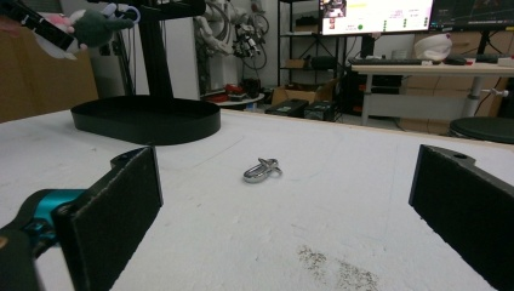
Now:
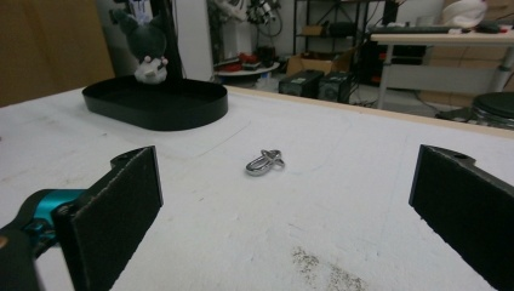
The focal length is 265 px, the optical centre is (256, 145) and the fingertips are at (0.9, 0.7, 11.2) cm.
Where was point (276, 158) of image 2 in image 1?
[273, 166]
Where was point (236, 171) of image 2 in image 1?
[234, 179]
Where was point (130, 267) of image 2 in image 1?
[128, 269]
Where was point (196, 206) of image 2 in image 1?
[194, 212]
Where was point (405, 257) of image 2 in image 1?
[412, 251]
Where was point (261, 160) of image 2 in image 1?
[258, 169]
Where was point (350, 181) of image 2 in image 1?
[349, 185]
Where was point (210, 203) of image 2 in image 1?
[208, 208]
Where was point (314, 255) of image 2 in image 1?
[321, 252]
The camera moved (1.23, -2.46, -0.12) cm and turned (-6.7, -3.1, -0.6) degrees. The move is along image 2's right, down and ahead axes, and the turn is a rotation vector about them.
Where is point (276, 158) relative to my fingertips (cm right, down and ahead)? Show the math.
Same point in image 1: (273, 166)
Lens distortion: small
Corrected for the turn = (273, 166) rotated by (6.7, 3.1, 0.6) degrees = (287, 135)
Parallax in y = 135 - 158 = -23 px
Pixels from centre = 135 - 145 = -10 px
Depth = (focal length * move down - pixels from centre * move ahead) / parallax = (265 * (-2.46) - (-10) * (-0.12)) / (-23) = (-651.9 - 1.2) / (-23) = -653.1 / (-23) = 28.4 cm
Right of the camera = (x - centre x) * depth / focal length = (276 - 256) * 28.4 / 265 = 2.1 cm
Down from the camera = (y - centre y) * depth / focal length = (158 - 145) * 28.4 / 265 = 1.4 cm
Offset = (right, down, depth) - fingertips = (2.1, 1.4, 28.4) - (0.9, 0.7, 11.2) = (1.2, 0.7, 17.2) cm
Between the fingers? no
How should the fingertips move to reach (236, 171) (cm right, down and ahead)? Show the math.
Same point in image 1: (234, 179)
Lens distortion: small
Corrected for the turn = (234, 179) rotated by (6.7, 3.1, 0.6) degrees = (248, 148)
Parallax in y = 148 - 171 = -23 px
Pixels from centre = 148 - 145 = 3 px
Depth = (focal length * move down - pixels from centre * move ahead) / parallax = (265 * (-2.46) - 3 * (-0.12)) / (-23) = (-651.9 - (-0.36)) / (-23) = -651.54 / (-23) = 28.3 cm
Right of the camera = (x - centre x) * depth / focal length = (236 - 256) * 28.3 / 265 = -2.1 cm
Down from the camera = (y - centre y) * depth / focal length = (171 - 145) * 28.3 / 265 = 2.8 cm
Offset = (right, down, depth) - fingertips = (-2.1, 2.8, 28.3) - (0.9, 0.7, 11.2) = (-3.0, 2.1, 17.1) cm
Between the fingers? no
